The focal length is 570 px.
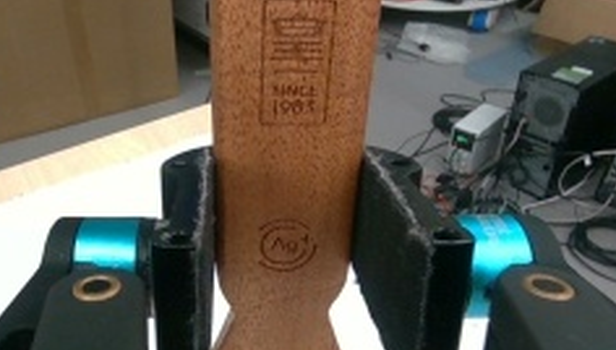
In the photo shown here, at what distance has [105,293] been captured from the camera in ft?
0.214

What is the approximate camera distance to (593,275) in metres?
1.501

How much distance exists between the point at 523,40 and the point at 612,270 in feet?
5.339

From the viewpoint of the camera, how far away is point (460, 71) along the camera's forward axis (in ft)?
8.355

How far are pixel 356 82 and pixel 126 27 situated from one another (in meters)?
2.075

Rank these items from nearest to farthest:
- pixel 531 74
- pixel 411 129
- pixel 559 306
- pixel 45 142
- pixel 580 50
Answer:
pixel 559 306 → pixel 531 74 → pixel 580 50 → pixel 45 142 → pixel 411 129

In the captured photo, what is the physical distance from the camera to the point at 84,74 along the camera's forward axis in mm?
1975

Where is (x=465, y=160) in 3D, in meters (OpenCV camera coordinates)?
(0.469, -0.044, 1.806)

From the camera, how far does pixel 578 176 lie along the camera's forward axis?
1752 millimetres

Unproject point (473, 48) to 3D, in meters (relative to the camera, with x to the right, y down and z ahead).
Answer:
(0.757, -0.590, 2.775)

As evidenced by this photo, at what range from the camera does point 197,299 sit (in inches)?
2.83

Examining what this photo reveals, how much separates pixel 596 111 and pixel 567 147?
0.125 meters

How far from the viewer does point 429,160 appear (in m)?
1.917

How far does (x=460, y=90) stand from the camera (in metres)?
2.402

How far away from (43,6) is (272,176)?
1980 millimetres

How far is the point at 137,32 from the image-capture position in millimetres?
2016

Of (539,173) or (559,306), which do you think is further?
(539,173)

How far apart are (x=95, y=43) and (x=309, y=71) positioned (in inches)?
81.01

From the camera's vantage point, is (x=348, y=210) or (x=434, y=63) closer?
(x=348, y=210)

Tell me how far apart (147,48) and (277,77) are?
2.124 meters

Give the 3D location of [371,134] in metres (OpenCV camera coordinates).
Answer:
(0.220, -0.145, 2.083)

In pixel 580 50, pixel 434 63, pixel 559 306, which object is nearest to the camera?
pixel 559 306

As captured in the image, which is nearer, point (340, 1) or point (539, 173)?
point (340, 1)
